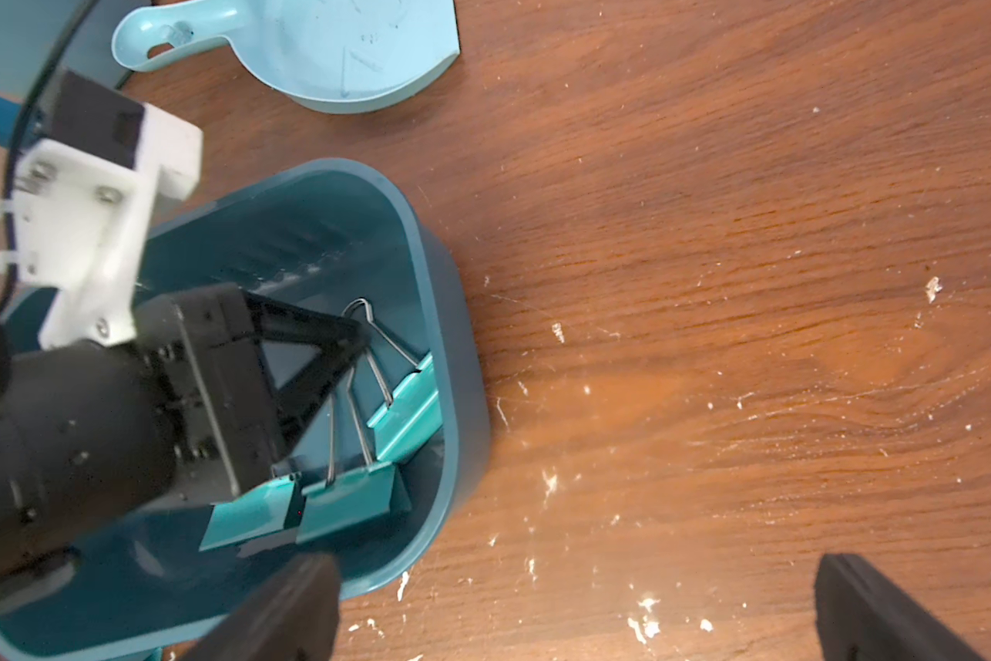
If the goal is to get the light blue dustpan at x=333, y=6 nearer the photo's vertical midline, should I tap its left or right side? Left
If you covered the half of the photo that does show the light blue dustpan, which half would stay visible, right or left? Right
